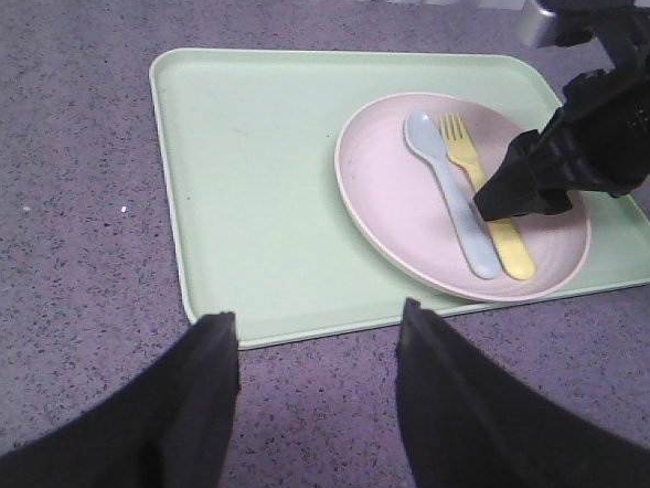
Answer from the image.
The estimated depth of the spot at (112,466) from the camera is 6.4 centimetres.
The camera is separated from the spot at (357,371) by 33.0 centimetres.
Going straight from the spot at (30,253) to the spot at (357,371) covers 20.7 centimetres.
The spot at (30,253) sits 32.2 centimetres from the camera.
Between the spot at (16,456) and the spot at (283,181), the one that lies farther from the camera is the spot at (283,181).
Of the pair the spot at (556,278) and the spot at (266,44), the one farther out is the spot at (266,44).
The straight-line distance between the spot at (266,44) and the spot at (283,181) is 16.6 centimetres.
